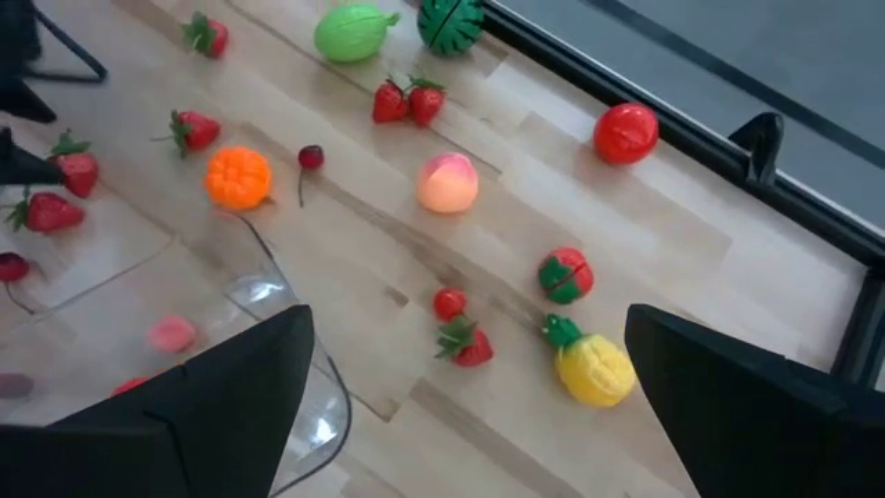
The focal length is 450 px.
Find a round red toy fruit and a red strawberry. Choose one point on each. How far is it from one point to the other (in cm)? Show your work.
Round red toy fruit: pixel (625, 133), depth ≈ 39.9 cm
Red strawberry: pixel (392, 109), depth ≈ 40.8 cm
Offset in the image plane ≈ 20.9 cm
Depth offset = 40.8 − 39.9 = 0.9 cm
Straight-line distance = √(offset in the image plane² + depth offset²) = √(20.9² + 0.9²) = 20.9 cm
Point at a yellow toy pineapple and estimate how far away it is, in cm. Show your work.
Pixel: (595, 367)
Edges: (569, 390), (597, 335)
Size in the image = √((597 − 569)² + (390 − 335)²) = 62 px
Actual size ≈ 4.6 cm
Distance = focal length × actual size / size in the image = 450 × 4.6 / 62 = 33.4 cm
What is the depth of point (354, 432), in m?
0.340
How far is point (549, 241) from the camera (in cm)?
39.9
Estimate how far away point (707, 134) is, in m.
0.428
